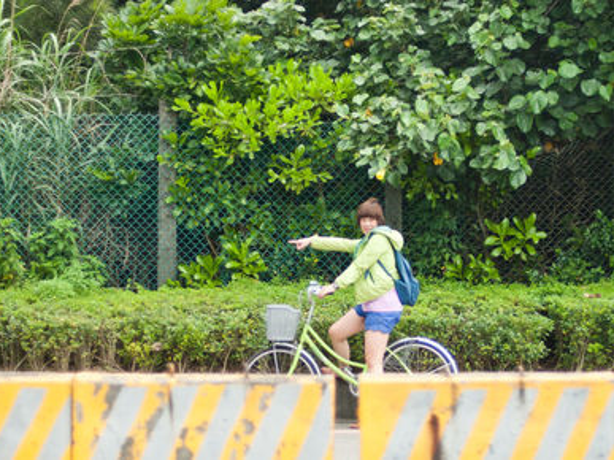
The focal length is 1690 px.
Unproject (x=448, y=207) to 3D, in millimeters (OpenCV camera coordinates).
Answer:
(1416, -231, 16914)

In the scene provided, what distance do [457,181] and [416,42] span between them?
1.49 meters

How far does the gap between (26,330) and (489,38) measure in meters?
5.04

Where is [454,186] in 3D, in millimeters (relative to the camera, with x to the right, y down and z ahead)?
(1454, -430, 16615)

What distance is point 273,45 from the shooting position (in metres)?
17.6

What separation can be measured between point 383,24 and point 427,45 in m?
1.28

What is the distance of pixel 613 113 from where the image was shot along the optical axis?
16.3 meters

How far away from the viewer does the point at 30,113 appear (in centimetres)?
1683

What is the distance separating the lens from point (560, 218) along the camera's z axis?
57.7 feet

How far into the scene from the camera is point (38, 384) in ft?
25.0

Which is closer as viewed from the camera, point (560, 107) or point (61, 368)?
point (61, 368)

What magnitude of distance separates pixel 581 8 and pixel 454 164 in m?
1.79

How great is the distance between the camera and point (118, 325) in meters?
13.0

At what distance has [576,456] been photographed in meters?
7.66

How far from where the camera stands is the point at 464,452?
7663mm

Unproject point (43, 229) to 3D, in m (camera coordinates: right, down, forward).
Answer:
(-2.51, -0.01, 16.22)

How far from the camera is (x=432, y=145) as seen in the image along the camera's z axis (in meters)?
14.9

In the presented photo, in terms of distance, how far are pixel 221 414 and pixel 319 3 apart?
1270cm

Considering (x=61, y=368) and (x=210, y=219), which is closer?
(x=61, y=368)

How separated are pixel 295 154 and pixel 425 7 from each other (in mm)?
1966
